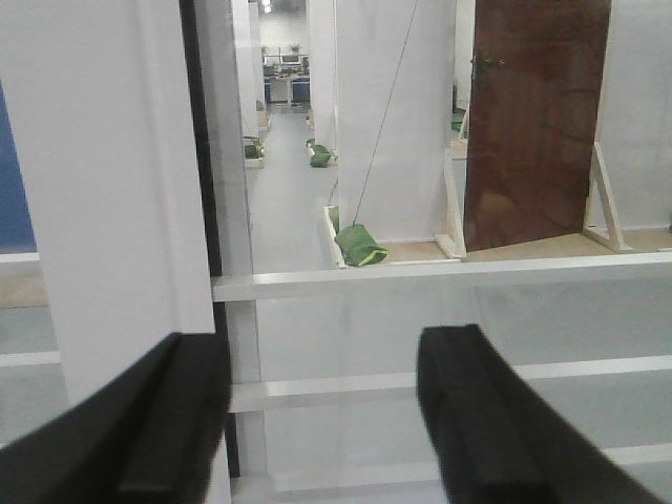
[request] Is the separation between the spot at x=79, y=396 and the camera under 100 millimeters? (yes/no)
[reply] no
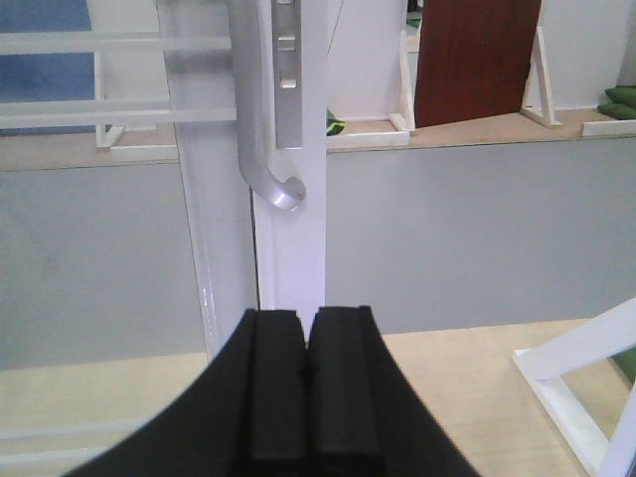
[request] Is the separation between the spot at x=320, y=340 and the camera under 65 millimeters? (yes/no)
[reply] no
